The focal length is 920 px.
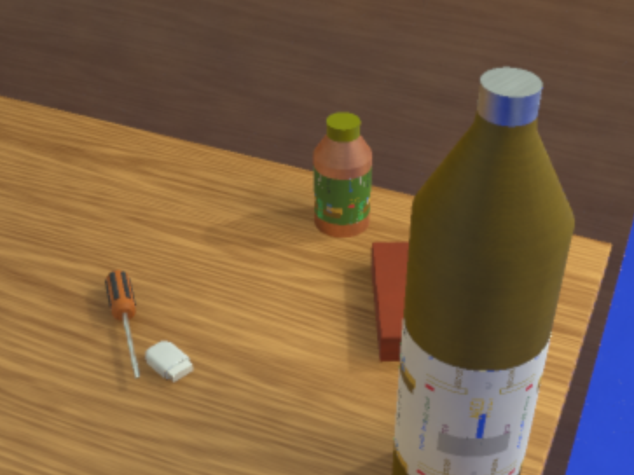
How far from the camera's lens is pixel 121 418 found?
689 millimetres

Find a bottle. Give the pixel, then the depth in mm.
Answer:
[479, 313], 484 mm

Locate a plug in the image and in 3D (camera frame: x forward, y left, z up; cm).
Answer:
(168, 360), at (71.9, 11.5, -9.6)

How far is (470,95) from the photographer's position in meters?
1.142

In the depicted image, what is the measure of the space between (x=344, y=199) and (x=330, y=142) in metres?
0.055

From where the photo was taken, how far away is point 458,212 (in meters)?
0.467

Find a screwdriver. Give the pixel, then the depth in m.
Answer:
(123, 308), 0.761 m

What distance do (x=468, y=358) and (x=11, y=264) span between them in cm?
48.8

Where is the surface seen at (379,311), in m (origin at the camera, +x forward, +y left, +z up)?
(0.739, -0.051, -0.060)

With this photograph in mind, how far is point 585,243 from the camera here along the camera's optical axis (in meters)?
0.855

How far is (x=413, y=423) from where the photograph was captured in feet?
1.851

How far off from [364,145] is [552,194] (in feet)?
1.221

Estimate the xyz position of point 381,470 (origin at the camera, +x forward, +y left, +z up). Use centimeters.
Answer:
(64.7, -4.6, -16.6)

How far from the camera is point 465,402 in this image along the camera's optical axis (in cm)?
52.7

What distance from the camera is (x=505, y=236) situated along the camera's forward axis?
46.0 cm

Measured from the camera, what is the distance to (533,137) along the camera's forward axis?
1.502 feet
